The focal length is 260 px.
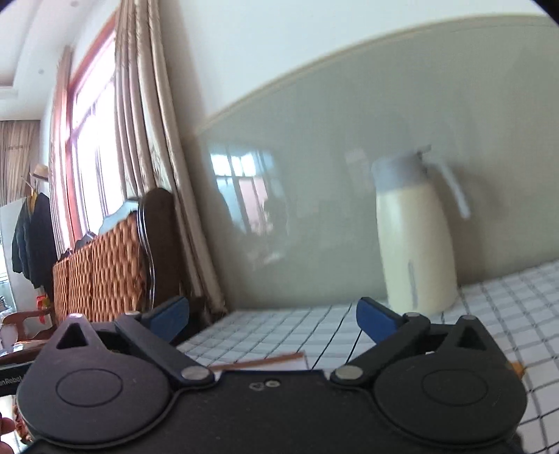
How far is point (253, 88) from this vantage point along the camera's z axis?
2.062 feet

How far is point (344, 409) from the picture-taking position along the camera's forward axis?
45mm

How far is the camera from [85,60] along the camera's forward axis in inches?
52.10

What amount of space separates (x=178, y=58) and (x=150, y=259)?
2.439 ft

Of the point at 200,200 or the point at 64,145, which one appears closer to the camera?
the point at 200,200

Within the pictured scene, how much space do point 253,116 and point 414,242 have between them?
50.1 cm

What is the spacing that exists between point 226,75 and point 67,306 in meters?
1.481

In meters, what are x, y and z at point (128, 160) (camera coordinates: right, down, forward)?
(-0.518, -0.271, 0.794)

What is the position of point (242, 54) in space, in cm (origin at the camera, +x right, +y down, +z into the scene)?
(-9.5, -54.1, 62.9)

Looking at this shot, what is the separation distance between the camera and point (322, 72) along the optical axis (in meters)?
0.517

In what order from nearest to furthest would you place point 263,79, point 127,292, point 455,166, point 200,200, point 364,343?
point 364,343
point 455,166
point 263,79
point 127,292
point 200,200

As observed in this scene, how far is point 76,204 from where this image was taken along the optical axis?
1.599 metres

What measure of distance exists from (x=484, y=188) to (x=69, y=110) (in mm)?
2712

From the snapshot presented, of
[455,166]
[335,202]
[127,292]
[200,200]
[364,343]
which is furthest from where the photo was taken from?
[200,200]

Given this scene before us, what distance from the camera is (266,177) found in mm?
635

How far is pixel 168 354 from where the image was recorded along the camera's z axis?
0.207 ft

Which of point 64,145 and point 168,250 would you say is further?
point 64,145

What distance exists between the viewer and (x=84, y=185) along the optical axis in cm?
151.8

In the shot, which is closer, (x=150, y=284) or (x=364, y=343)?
(x=364, y=343)

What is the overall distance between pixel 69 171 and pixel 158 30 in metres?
1.493

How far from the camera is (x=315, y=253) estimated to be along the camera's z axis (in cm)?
59.9

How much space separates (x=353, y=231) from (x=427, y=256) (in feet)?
0.692

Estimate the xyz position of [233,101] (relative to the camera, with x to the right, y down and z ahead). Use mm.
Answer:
(-113, -379, 653)
